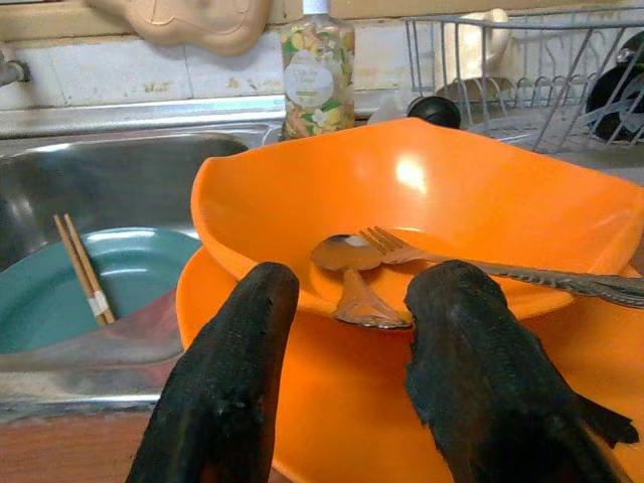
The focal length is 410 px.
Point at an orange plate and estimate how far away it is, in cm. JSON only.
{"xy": [490, 200], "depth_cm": 23.5}
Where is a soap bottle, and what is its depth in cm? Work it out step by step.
Position in the image: (318, 44)
Endpoints: (285, 69), (352, 69)
Apparent span = 352 − 285 = 67 px
Real span ≈ 7.5 cm
Depth = focal length × real span / apparent span = 410 × 7.5 / 67 = 45.9 cm
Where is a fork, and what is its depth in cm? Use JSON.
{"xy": [383, 238], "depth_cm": 24.6}
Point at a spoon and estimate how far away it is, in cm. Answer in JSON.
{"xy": [347, 254], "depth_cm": 23.2}
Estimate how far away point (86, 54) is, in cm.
55.4
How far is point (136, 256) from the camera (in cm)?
43.2
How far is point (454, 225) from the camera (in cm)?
24.7
